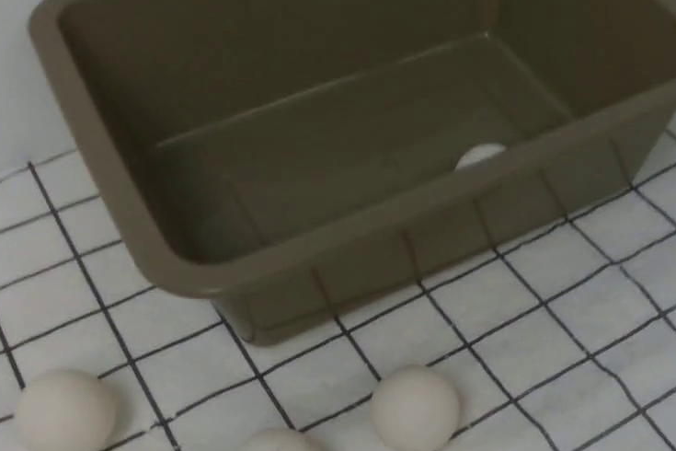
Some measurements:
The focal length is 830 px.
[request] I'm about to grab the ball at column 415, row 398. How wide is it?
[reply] 4.0 centimeters or so.
